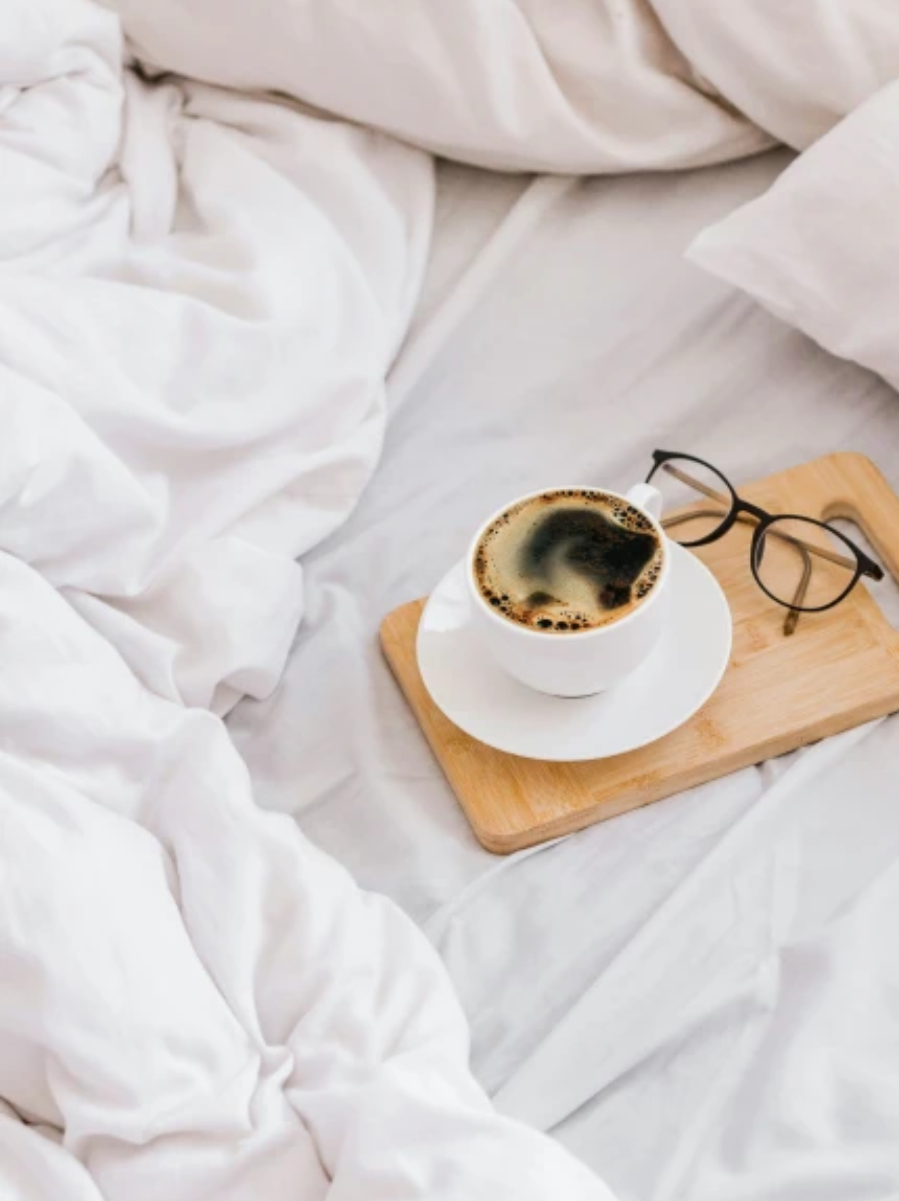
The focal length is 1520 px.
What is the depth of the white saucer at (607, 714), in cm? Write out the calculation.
Opposite edges: (417, 667), (733, 643)
Actual size ≈ 14.7 cm
Apparent size = √((733 − 417)² + (667 − 643)²) = 317 px
Depth = focal length × actual size / apparent size = 1520 × 14.7 / 317 = 70.5 cm
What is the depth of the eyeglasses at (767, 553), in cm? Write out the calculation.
Opposite edges: (653, 451), (840, 604)
Actual size ≈ 12.2 cm
Apparent size = √((840 − 653)² + (604 − 451)²) = 242 px
Depth = focal length × actual size / apparent size = 1520 × 12.2 / 242 = 76.6 cm
